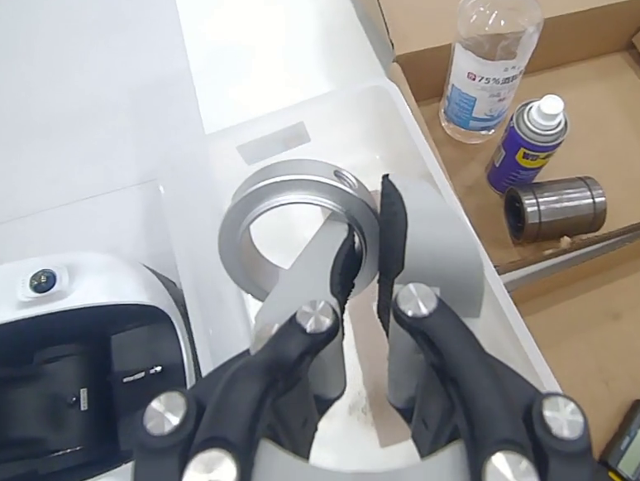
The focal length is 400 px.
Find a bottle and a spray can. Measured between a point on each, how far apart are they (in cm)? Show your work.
Bottle: at (499, 16), depth ≈ 28.2 cm
Spray can: at (537, 129), depth ≈ 29.9 cm
Offset in the image plane ≈ 8.5 cm
Depth offset = 29.9 - 28.2 = 1.7 cm
Distance = sqrt(offset in the image plane^2 + depth offset^2) = sqrt(8.5^2 + 1.7^2) = 8.7 cm
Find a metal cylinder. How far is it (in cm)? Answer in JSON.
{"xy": [551, 208], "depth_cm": 32.8}
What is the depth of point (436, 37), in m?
0.382
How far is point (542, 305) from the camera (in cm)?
34.3
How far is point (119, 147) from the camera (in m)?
1.251
